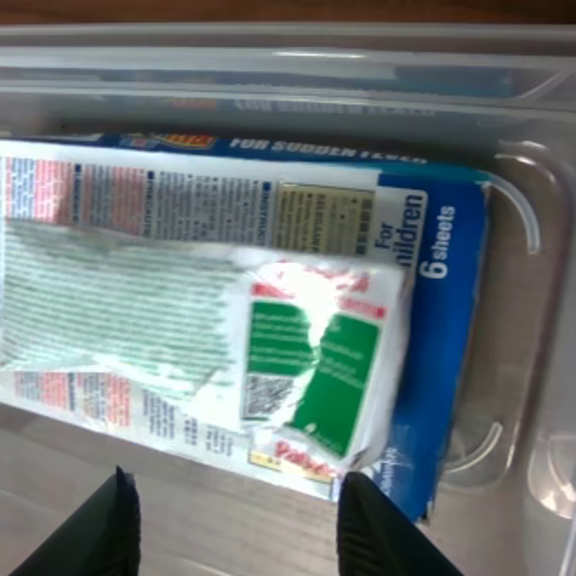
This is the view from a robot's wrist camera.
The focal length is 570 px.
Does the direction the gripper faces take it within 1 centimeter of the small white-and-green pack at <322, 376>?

no

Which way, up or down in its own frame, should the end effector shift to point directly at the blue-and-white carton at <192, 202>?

The gripper should go up.

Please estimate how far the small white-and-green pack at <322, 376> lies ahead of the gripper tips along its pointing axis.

4.6 centimeters.

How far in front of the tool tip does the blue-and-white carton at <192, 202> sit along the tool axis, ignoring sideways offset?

It's 9.5 centimeters.

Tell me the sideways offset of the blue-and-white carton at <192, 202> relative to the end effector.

Estimate: 1.4 centimeters to the left.

